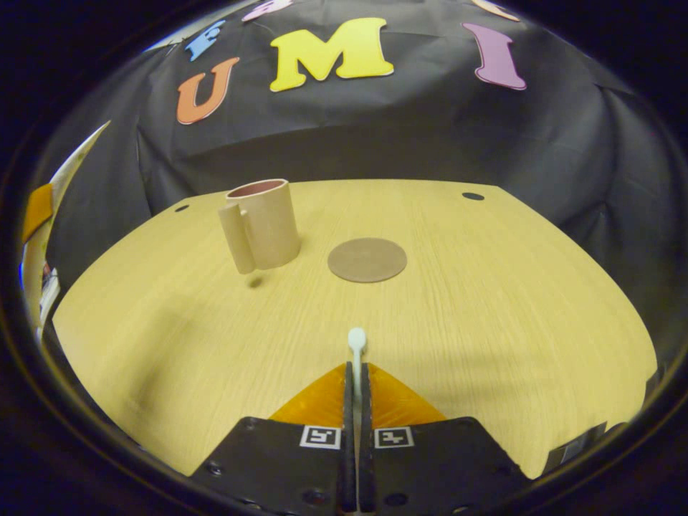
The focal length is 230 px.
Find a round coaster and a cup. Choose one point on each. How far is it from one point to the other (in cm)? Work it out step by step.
Round coaster: pixel (367, 260), depth ≈ 26.5 cm
Cup: pixel (255, 216), depth ≈ 21.6 cm
Offset in the image plane ≈ 12.7 cm
Depth offset = 26.5 - 21.6 = 4.9 cm
Total distance = √(offset in the image plane² + depth offset²) = √(12.7² + 4.9²) = 13.6 cm
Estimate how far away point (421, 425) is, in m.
0.066
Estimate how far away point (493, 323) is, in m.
0.173
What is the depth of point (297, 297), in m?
0.214
